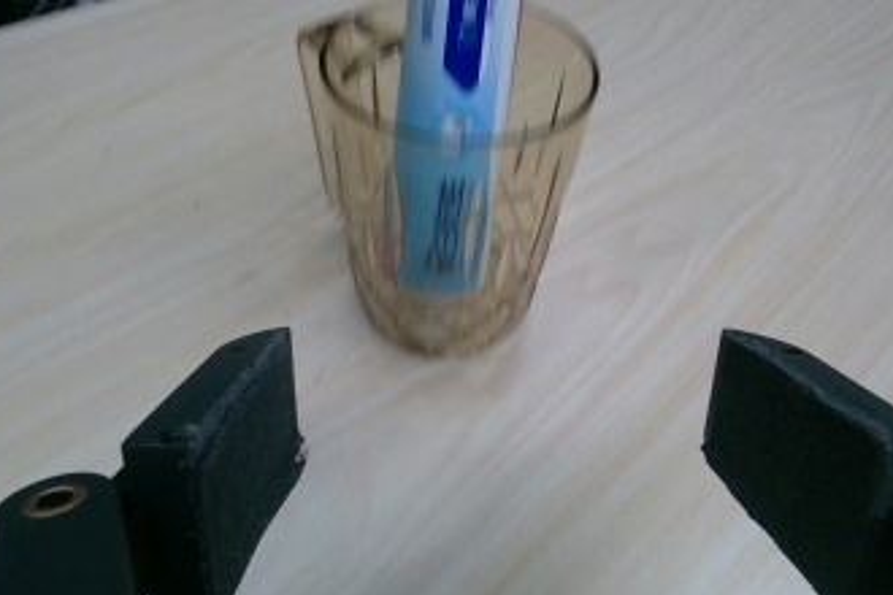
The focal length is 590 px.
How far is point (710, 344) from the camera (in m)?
0.233
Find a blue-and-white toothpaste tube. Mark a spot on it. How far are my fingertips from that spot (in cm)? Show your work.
Where the fingertips would meet: at (502, 363), depth ≈ 11.4 cm
Blue-and-white toothpaste tube: at (461, 33), depth ≈ 15.5 cm
Forward = object depth − fingertip depth = 15.5 − 11.4 = 4.1 cm
Right of the fingertips ≈ -0.7 cm
Down from the fingertips ≈ -8.4 cm
Total distance = √(forward² + right² + down²) = √(4.1² + (-0.7)² + (-8.4)²) = 9.4 cm
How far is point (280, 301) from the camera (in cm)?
23.4
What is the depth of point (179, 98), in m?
0.311
